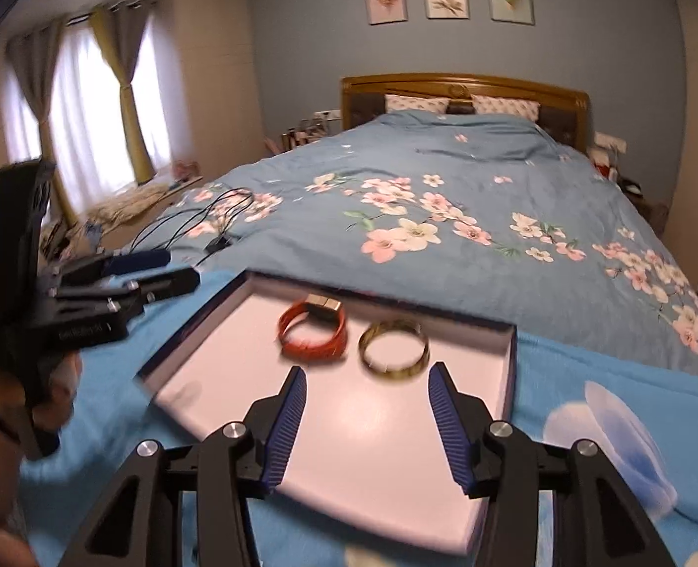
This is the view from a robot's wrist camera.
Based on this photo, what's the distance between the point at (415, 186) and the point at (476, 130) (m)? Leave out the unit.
1.072
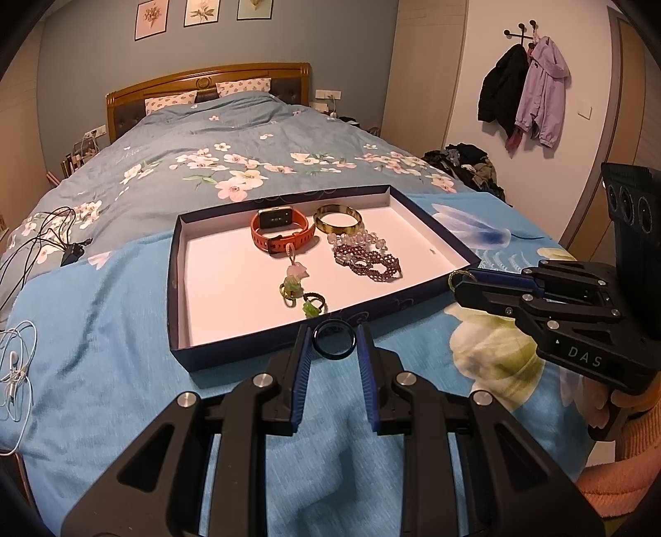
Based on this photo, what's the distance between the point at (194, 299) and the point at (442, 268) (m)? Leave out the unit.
0.264
